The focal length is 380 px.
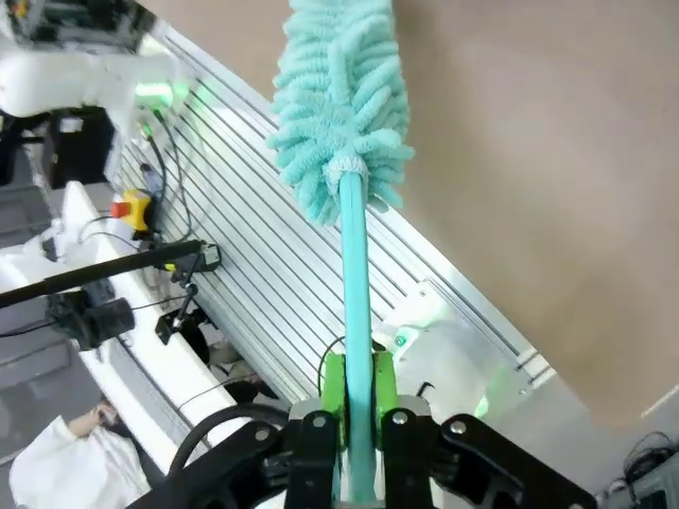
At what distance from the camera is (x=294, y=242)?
2.103 ft

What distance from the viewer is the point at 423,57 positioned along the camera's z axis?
34.0cm

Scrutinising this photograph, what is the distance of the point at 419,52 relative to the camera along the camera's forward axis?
0.339 metres

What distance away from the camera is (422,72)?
344mm

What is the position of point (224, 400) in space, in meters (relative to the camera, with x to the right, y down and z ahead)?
(-0.217, 0.264, 0.683)

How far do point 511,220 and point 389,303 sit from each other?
0.892 ft

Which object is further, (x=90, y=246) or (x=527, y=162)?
(x=90, y=246)

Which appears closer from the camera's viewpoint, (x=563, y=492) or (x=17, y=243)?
(x=563, y=492)

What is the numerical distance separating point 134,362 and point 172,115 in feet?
1.886

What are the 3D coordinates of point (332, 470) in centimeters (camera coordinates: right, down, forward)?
(-0.1, 5.2, 8.6)

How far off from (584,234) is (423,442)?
30.3cm

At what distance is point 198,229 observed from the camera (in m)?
0.755

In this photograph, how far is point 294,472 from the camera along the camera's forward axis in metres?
0.085

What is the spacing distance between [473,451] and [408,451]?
0.018 m

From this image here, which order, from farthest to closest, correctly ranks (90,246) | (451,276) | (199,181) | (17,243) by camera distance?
(17,243)
(90,246)
(199,181)
(451,276)

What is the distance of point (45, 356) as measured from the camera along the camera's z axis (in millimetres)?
2642

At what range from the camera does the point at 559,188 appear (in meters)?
0.308

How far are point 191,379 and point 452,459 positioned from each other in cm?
72.5

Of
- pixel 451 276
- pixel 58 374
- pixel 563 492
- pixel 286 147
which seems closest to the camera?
pixel 563 492

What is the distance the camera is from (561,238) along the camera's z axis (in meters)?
0.317

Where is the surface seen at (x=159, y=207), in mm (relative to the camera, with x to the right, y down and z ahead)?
(-397, -124, 790)

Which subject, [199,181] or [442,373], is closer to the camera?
[442,373]

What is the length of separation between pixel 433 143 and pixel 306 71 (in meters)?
0.225
